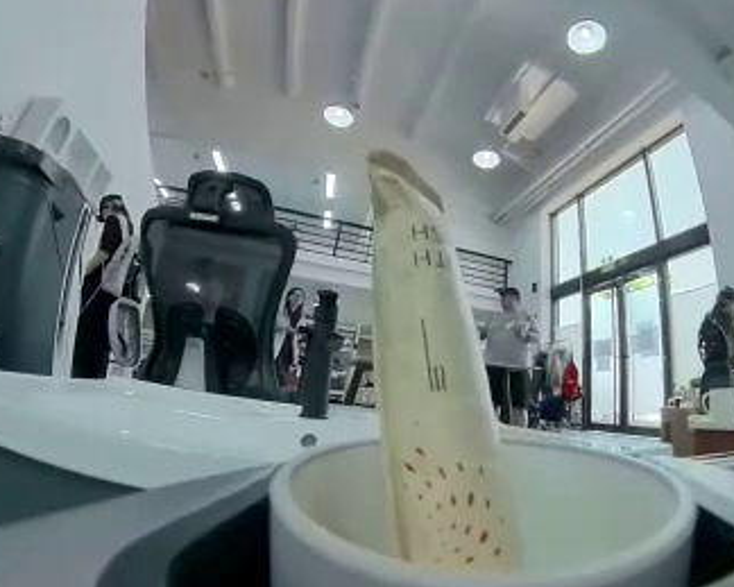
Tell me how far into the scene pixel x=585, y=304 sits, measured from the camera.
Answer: 495 cm.
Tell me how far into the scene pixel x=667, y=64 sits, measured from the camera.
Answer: 118 cm.
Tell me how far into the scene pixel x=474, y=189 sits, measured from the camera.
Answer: 708 cm.
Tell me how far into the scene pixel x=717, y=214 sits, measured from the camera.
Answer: 243 cm.
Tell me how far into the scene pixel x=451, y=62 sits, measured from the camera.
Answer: 488 cm.
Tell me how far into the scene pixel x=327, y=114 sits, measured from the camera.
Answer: 550 cm.
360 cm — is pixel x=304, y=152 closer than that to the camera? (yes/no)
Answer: No.
